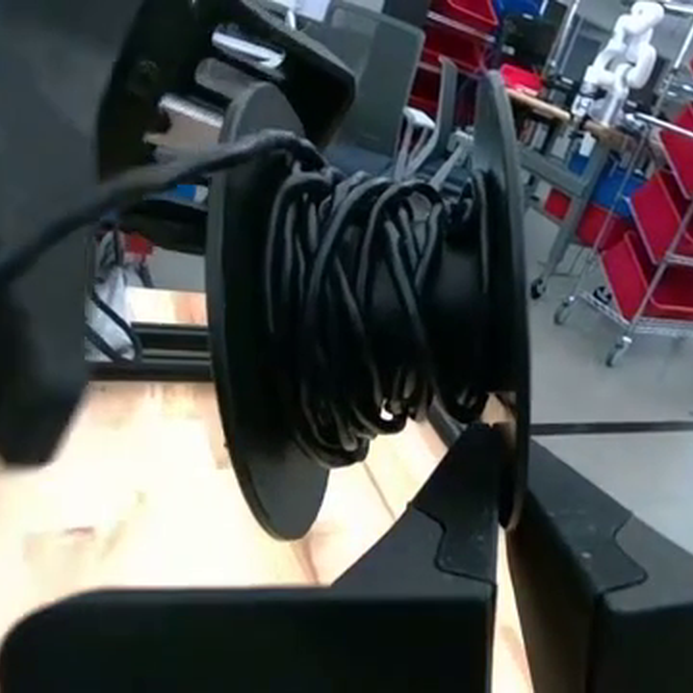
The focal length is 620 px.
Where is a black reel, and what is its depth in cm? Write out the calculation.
Pixel: (312, 349)
Edge pixels: (208, 317), (523, 297)
Size in the image = √((523 - 208)² + (317 - 297)²) = 316 px
True size ≈ 4.8 cm
Distance = focal length · true size / size in the image = 620 · 4.8 / 316 = 9.4 cm
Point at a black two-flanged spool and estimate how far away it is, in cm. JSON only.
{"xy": [282, 474], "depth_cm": 11.1}
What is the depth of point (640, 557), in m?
0.06
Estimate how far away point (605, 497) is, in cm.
7.8
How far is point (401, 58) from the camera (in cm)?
271.5
